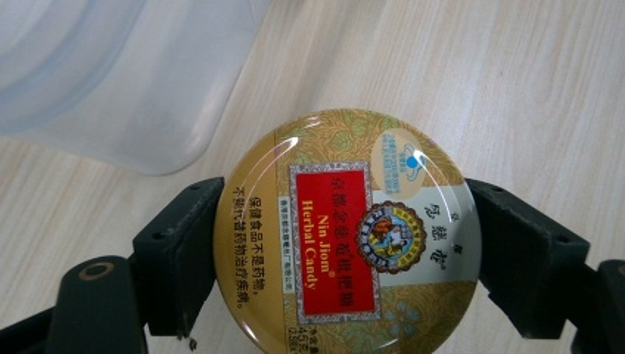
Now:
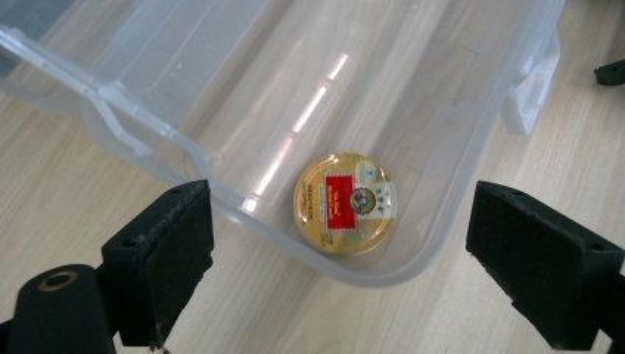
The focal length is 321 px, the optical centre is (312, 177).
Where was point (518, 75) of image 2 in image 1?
out of view
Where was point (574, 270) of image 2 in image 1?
on the gripper
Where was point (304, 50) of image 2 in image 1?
out of view
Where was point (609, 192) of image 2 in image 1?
[494, 32]
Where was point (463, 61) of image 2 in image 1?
out of view
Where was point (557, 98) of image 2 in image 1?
out of view
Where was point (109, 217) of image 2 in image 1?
out of view
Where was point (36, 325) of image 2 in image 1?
on the gripper
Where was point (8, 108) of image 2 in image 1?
out of view
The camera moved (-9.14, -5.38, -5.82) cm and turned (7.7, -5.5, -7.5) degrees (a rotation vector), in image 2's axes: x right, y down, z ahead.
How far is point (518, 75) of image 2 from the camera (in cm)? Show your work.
Match in image 1: out of view, so can't triangulate
Depth ≈ 16.1 cm
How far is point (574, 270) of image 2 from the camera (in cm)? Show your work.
Match in image 1: it moves with the camera, so can't triangulate
Depth ≈ 6.5 cm
